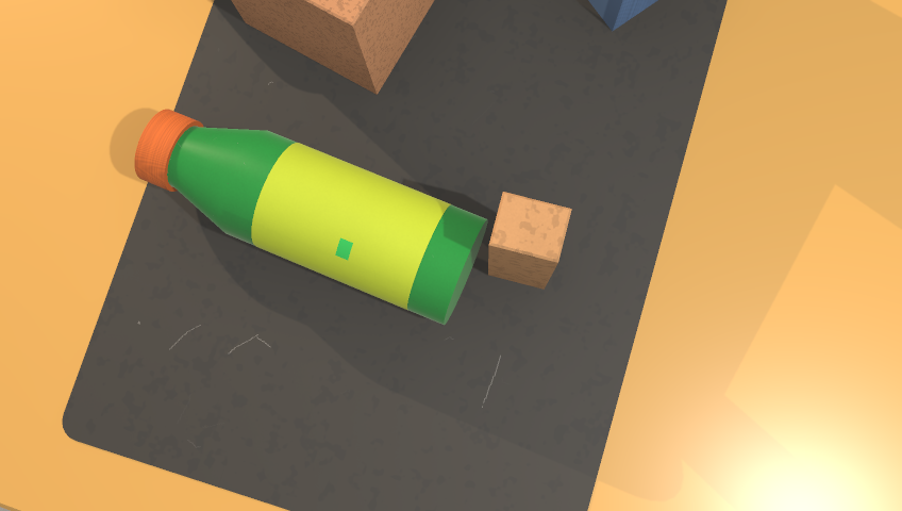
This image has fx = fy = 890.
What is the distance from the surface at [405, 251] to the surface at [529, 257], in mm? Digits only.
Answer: 50
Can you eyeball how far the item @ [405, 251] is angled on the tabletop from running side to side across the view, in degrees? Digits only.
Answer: 23
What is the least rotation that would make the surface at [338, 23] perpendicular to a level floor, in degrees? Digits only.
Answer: 1
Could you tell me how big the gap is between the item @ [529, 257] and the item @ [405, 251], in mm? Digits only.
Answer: 5
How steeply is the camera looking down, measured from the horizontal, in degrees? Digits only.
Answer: 81
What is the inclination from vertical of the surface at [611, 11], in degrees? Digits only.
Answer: 0
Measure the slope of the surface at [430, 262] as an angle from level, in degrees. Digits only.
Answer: 11
